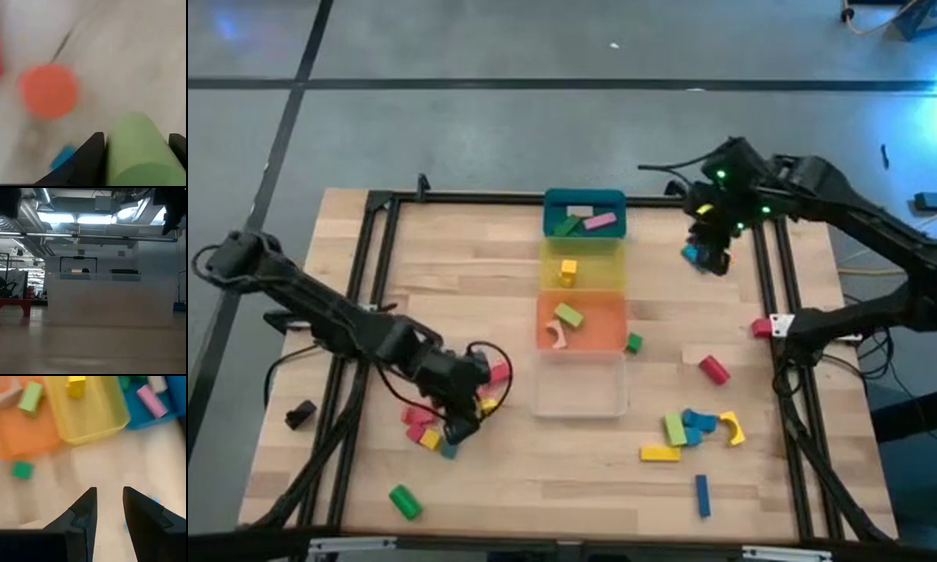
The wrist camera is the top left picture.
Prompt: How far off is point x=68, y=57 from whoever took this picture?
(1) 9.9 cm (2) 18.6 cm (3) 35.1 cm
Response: 2

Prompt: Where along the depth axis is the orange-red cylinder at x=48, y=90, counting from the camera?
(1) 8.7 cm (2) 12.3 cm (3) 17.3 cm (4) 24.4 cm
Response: 2

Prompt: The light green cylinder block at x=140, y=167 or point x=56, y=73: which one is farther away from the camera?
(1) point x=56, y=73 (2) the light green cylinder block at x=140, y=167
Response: 1

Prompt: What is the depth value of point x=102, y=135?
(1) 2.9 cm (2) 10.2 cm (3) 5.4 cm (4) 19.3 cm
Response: 2

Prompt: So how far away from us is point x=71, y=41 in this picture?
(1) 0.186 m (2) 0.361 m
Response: 1

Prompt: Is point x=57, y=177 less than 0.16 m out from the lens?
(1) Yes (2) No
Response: 1

